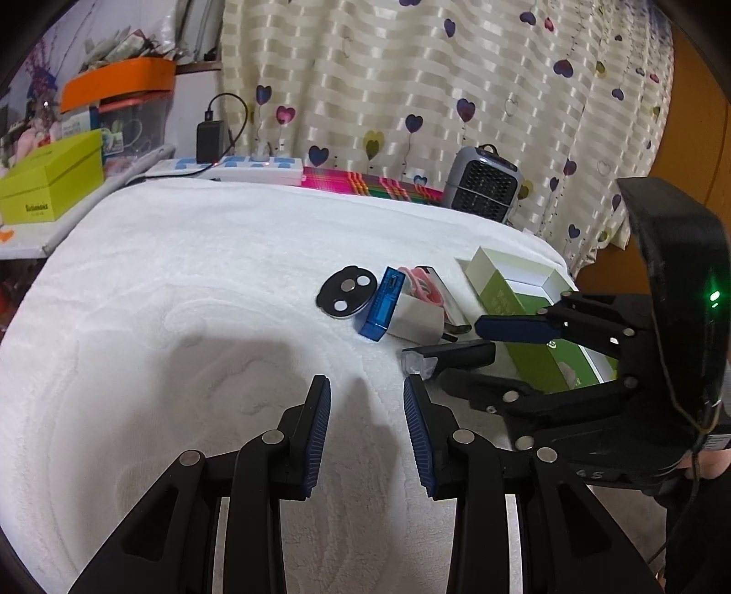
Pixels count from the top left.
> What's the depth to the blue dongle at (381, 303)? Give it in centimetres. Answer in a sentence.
Seen from the camera, the blue dongle at (381, 303) lies at a depth of 19.3 centimetres.
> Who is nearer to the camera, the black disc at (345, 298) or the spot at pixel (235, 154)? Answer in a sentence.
The black disc at (345, 298) and the spot at pixel (235, 154) differ in depth, and the closer of them is the black disc at (345, 298).
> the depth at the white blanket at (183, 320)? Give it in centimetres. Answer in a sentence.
The white blanket at (183, 320) is at a depth of 16.1 centimetres.
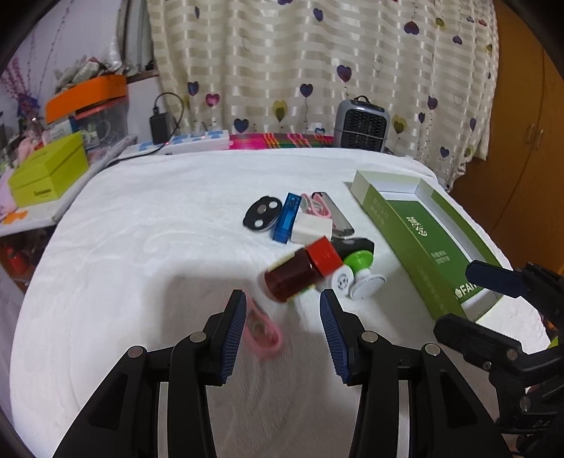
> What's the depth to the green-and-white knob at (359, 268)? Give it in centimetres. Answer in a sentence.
Seen from the camera, the green-and-white knob at (359, 268) lies at a depth of 17.7 centimetres.
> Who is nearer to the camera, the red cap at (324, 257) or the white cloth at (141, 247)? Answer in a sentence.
The red cap at (324, 257) and the white cloth at (141, 247) differ in depth, and the closer of them is the red cap.
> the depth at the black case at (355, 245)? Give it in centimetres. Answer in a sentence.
The black case at (355, 245) is at a depth of 19.4 centimetres.
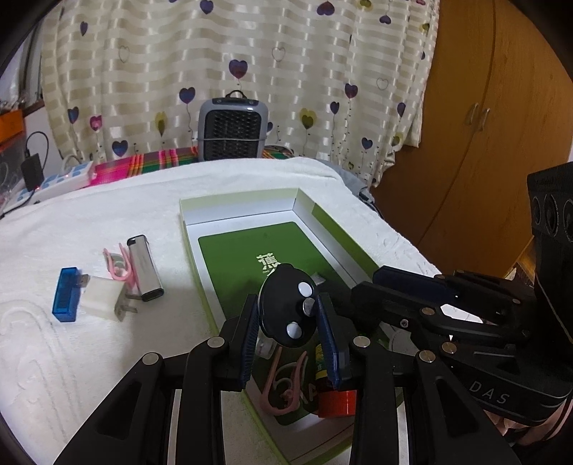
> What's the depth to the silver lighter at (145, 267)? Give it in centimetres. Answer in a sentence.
Seen from the camera, the silver lighter at (145, 267) lies at a depth of 17.1 centimetres.
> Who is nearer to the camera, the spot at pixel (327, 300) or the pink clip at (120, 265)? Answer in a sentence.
The spot at pixel (327, 300) and the pink clip at (120, 265) differ in depth, and the closer of them is the spot at pixel (327, 300).
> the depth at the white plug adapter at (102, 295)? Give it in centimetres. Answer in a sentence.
The white plug adapter at (102, 295) is at a depth of 12.6 centimetres.
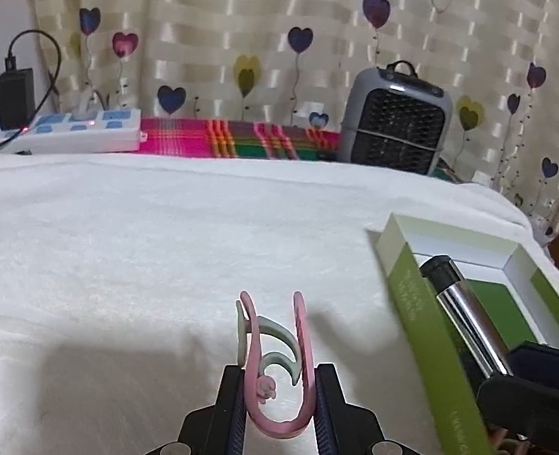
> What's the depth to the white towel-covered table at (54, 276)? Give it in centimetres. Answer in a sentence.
Seen from the camera, the white towel-covered table at (54, 276) lies at a depth of 21.7 centimetres.
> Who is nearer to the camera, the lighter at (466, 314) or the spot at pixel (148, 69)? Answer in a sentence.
The lighter at (466, 314) and the spot at pixel (148, 69) differ in depth, and the closer of them is the lighter at (466, 314).
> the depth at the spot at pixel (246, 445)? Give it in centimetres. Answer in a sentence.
The spot at pixel (246, 445) is at a depth of 16.0 centimetres.
